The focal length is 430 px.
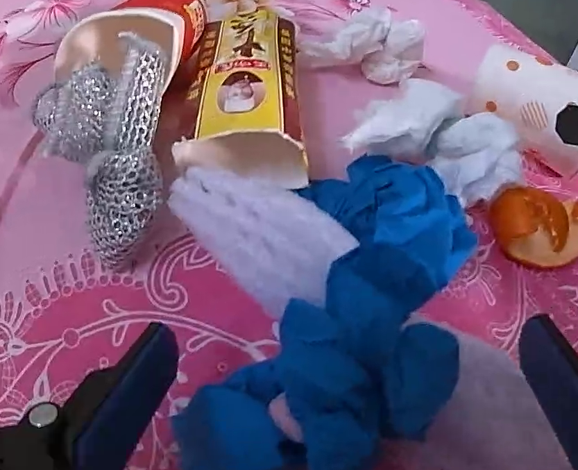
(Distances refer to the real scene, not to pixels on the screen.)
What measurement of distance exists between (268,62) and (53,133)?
0.106 metres

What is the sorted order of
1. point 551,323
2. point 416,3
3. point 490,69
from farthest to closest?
point 416,3
point 490,69
point 551,323

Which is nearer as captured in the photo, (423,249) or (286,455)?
(286,455)

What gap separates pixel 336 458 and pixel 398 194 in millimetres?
100

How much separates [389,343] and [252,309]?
68 mm

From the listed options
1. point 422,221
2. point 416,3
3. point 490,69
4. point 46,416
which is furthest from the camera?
point 416,3

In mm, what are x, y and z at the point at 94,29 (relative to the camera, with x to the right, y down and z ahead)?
(-97, -95, 173)

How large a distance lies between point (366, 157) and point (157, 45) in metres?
0.105

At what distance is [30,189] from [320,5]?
0.290m

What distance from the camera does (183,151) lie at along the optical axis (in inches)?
6.49

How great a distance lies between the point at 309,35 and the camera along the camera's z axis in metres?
0.303

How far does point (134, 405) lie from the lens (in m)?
0.090

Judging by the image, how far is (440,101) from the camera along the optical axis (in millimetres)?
185

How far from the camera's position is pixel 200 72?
19.8 cm

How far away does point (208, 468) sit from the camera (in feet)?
0.342

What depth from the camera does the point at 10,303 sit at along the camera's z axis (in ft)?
0.474

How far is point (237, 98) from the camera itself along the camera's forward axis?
0.172m

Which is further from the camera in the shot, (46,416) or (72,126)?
(72,126)

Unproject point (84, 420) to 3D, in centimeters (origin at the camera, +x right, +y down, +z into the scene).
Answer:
(-4.2, 3.7, 7.3)

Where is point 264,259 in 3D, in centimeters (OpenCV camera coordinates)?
(-0.7, 0.7, 12.2)

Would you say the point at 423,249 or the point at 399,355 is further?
the point at 423,249

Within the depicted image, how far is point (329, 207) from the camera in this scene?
17.1cm

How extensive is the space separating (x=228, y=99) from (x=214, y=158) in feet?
0.088
